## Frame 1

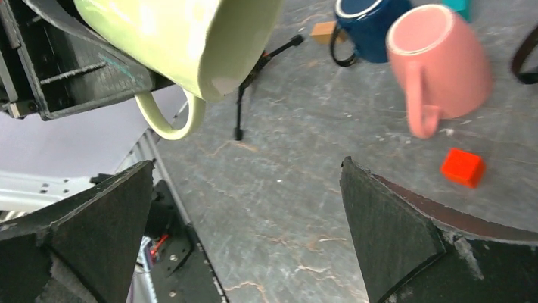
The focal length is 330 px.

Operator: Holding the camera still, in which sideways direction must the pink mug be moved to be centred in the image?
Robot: left
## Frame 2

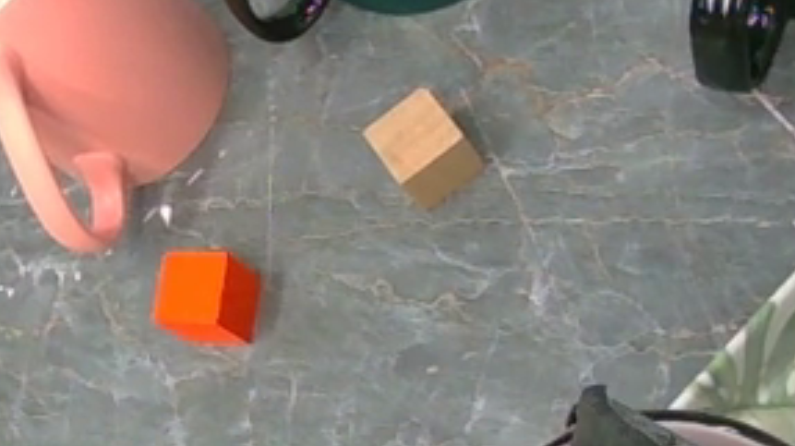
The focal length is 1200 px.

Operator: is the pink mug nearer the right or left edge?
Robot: left
